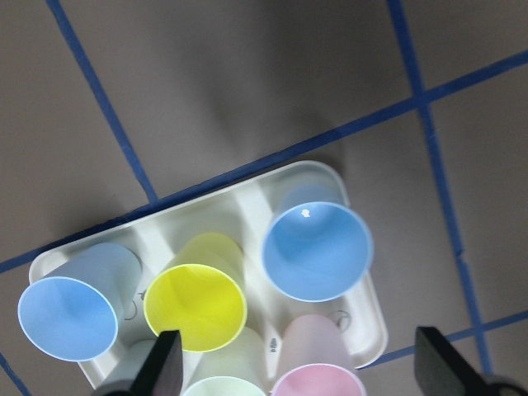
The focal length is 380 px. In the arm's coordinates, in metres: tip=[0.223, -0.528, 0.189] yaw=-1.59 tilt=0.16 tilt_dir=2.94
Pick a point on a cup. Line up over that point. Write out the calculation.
Cup: pixel (72, 309)
Spot straight below the gripper: (287, 211)
Offset right in the image ≈ -0.168 m
Offset up in the image ≈ -0.060 m
Image right, in the arm's axes = (cos(yaw), sin(yaw)) = (cos(-1.59), sin(-1.59)) = (-0.019, -1.000)
Image up, in the arm's axes = (-sin(yaw), cos(yaw)) = (1.000, -0.019)
Move = offset right × image right + offset up × image up = -0.168 × (-0.019, -1.000) + (-0.060) × (1.000, -0.019) = (-0.057, 0.169) m
New position = tip + move = (0.223, -0.528) + (-0.057, 0.169) = (0.166, -0.359) m
Distance to move = √((-0.057)² + 0.169²) = 0.178 m
Lined up before moving (within 0.02 m)? 0.178 ≥ 0.02, so no
